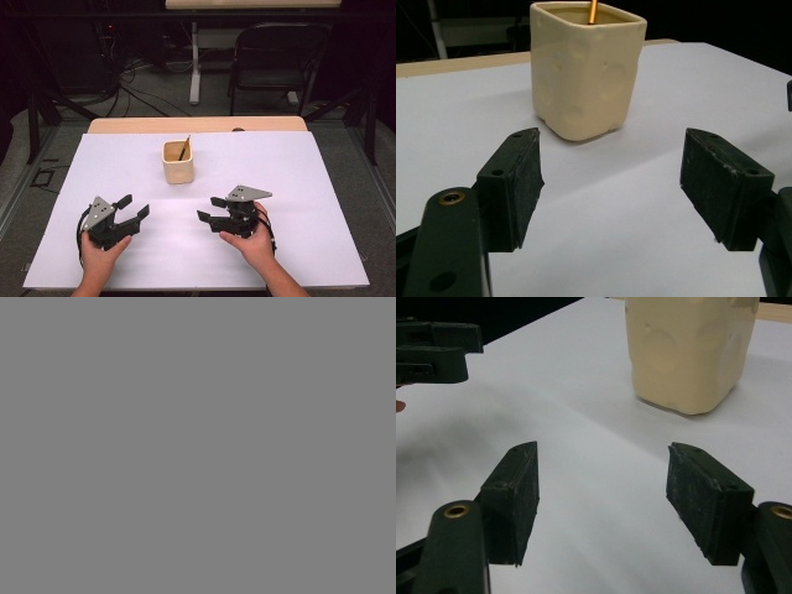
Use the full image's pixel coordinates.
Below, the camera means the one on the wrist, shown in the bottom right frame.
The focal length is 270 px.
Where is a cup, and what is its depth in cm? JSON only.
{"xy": [688, 349], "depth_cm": 18.9}
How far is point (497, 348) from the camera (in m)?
0.456
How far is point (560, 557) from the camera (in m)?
0.171
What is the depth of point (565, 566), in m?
0.166
